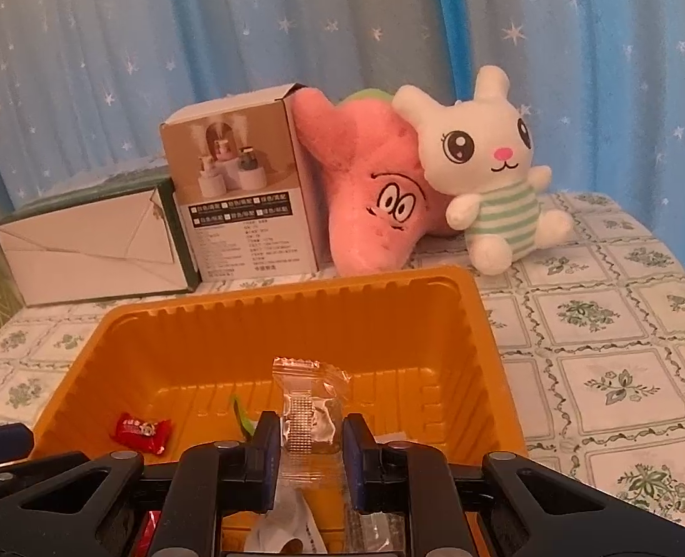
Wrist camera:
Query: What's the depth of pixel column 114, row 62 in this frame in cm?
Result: Roughly 73.2 centimetres.
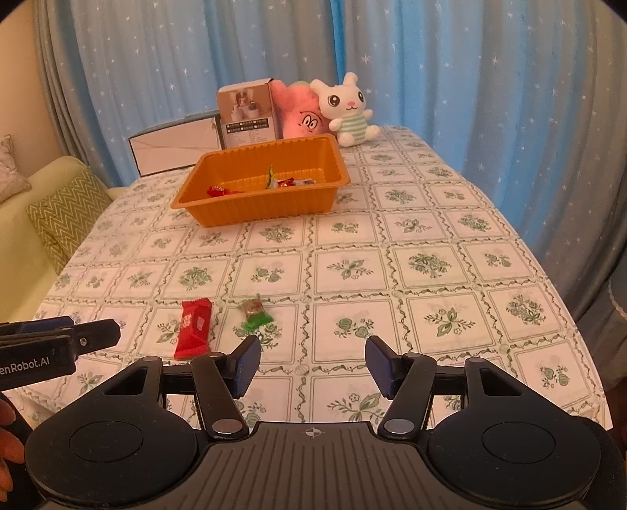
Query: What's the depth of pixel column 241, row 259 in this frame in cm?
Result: Roughly 38.8 centimetres.
